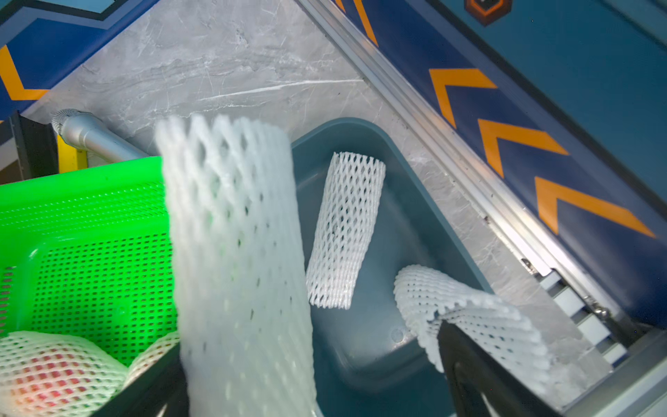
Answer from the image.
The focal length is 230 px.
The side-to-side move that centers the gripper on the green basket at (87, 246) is 32.5 centimetres left.
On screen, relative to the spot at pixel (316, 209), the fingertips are lower.
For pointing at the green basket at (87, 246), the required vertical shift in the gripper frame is down.
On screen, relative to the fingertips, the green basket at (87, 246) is higher.
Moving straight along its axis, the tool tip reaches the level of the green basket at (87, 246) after 19.2 centimetres.
